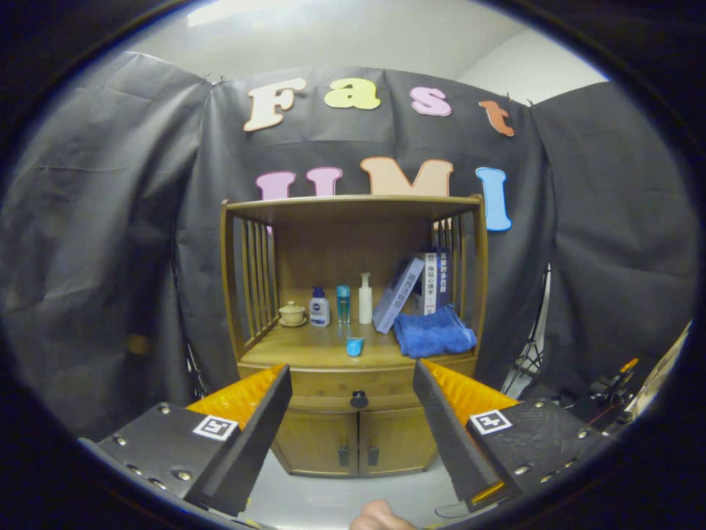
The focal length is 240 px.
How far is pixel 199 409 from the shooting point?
0.232ft

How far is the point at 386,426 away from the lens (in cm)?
46.3

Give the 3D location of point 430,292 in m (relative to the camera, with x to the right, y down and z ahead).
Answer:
(0.220, 0.088, 0.654)

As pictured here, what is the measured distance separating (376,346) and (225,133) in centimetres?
107.8

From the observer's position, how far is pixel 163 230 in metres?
0.646

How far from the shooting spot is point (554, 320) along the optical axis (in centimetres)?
87.8

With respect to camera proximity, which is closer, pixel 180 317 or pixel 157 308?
pixel 157 308

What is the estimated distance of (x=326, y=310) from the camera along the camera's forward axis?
738mm

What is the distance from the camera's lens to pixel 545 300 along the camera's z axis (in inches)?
37.65

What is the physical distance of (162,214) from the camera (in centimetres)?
62.7

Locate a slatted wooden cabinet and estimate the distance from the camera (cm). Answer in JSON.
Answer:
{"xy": [353, 324], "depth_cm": 76.0}

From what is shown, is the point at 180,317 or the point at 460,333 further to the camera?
the point at 180,317

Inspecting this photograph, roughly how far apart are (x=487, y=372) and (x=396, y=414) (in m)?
0.754

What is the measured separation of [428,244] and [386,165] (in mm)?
378

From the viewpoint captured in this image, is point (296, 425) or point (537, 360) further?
point (537, 360)

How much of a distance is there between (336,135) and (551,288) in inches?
50.60

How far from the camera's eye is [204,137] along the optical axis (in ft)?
2.364

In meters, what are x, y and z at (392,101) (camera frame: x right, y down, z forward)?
(0.173, -0.833, 0.815)
